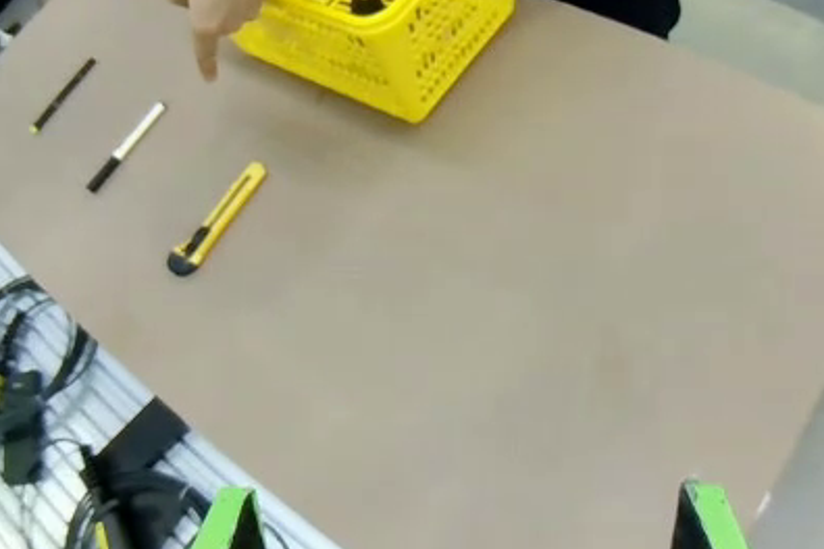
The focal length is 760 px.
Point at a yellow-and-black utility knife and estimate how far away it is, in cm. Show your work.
Position in the image: (215, 221)
Edges: (173, 273), (265, 171)
Size in pixels = sqrt((265 - 173)**2 + (273 - 171)**2) = 137 px
Actual size ~ 14.2 cm
Distance from the camera = focal length * actual size / size in pixels = 760 * 14.2 / 137 = 78.8 cm
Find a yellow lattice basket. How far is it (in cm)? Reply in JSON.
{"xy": [423, 15], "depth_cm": 63.2}
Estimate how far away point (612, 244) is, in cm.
67.0
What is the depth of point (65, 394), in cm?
87.5
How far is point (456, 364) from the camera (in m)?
0.645
